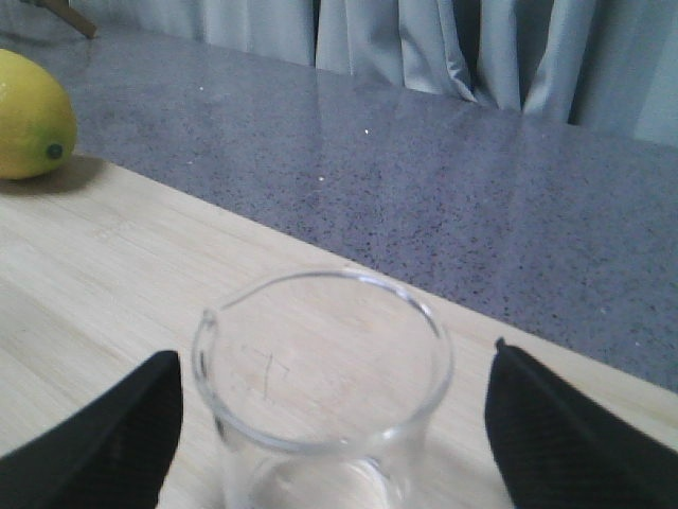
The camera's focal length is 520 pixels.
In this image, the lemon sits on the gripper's left.
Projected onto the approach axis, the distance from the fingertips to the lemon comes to 16 centimeters.
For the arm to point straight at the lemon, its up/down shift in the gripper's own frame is 3 centimeters up.
